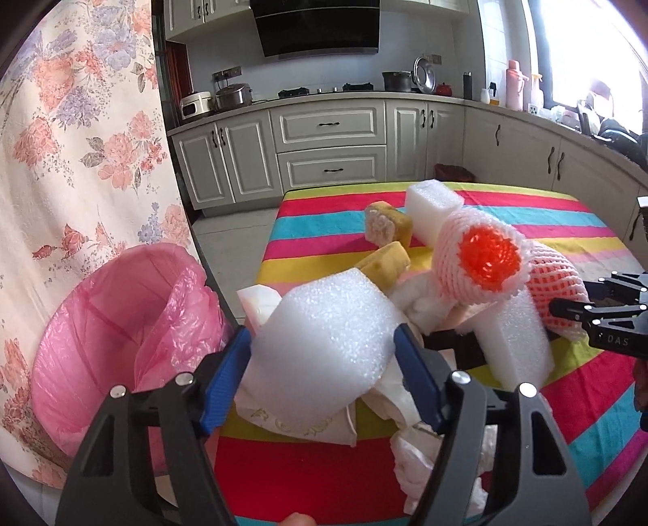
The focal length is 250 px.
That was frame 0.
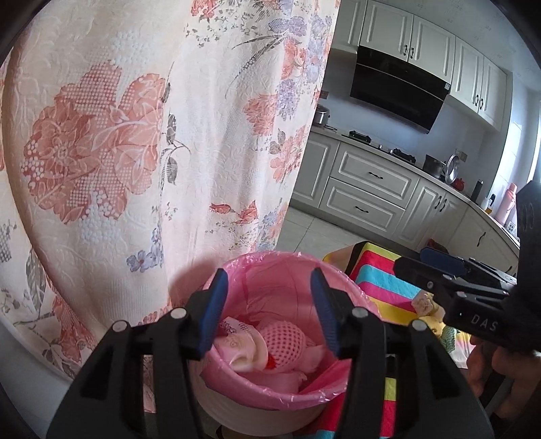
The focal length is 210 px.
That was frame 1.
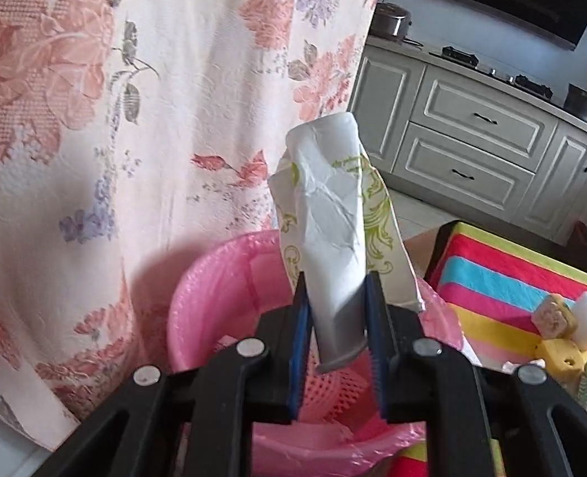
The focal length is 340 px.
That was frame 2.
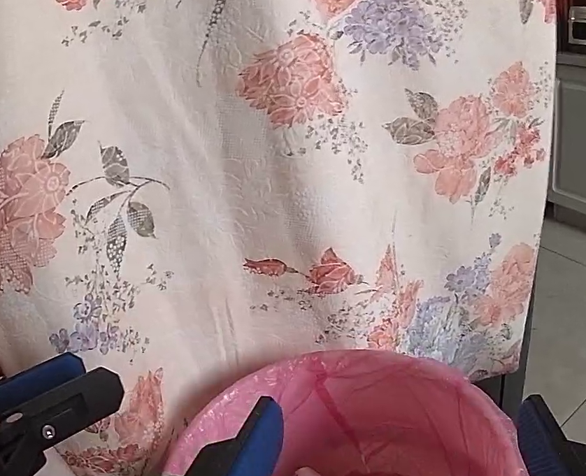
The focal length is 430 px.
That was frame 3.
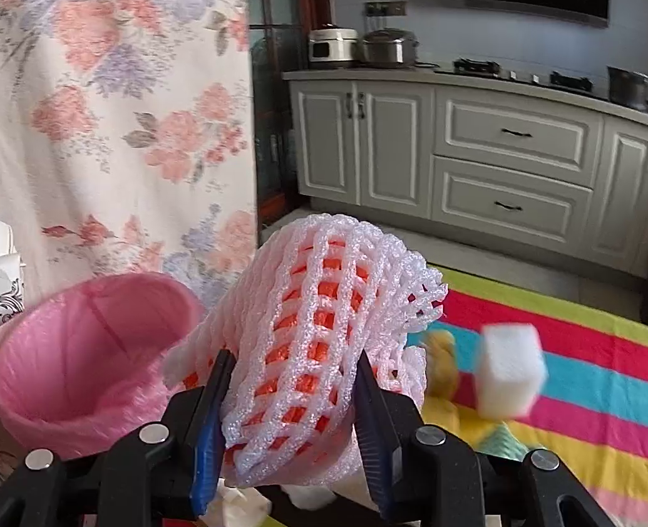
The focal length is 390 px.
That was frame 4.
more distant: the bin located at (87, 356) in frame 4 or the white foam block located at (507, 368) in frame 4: The bin
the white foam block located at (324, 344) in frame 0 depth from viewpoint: 10 centimetres
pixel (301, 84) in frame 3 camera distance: 29 centimetres
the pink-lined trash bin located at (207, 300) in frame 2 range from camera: 32 centimetres
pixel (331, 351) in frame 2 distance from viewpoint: 11 centimetres
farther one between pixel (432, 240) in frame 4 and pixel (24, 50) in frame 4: Pixel (432, 240) in frame 4
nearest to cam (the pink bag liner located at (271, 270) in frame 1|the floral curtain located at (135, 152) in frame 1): The floral curtain
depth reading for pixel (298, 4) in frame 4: 198 centimetres
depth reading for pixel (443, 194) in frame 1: 131 centimetres
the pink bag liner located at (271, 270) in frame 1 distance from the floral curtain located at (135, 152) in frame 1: 29 centimetres
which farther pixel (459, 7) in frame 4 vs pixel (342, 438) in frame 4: Pixel (459, 7) in frame 4
